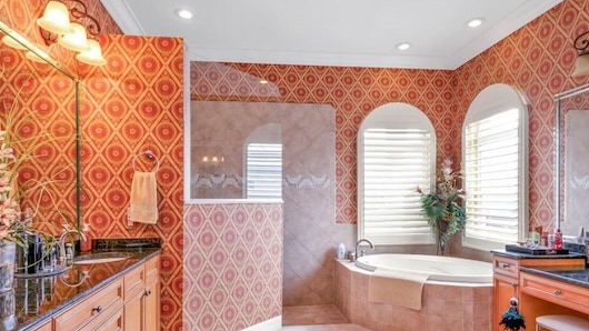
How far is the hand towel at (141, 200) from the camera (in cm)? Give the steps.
Edge pixels: (143, 171), (143, 223)
True size ~ 38.2 cm
Size in the image = 223 - 171 = 52 px
Focal length ~ 350 px
Depth = focal length * true size / size in the image = 350 * 38.2 / 52 = 257.1 cm
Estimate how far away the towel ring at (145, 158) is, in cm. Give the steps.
Edge pixels: (132, 160), (159, 160)
True size ~ 20.7 cm
Size in the image = 159 - 132 = 27 px
Depth = focal length * true size / size in the image = 350 * 20.7 / 27 = 268.3 cm
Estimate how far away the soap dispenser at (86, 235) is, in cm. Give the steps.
Edge pixels: (86, 222), (85, 251)
True size ~ 21.3 cm
Size in the image = sqrt((86 - 85)**2 + (251 - 222)**2) = 29 px
Depth = focal length * true size / size in the image = 350 * 21.3 / 29 = 257.1 cm
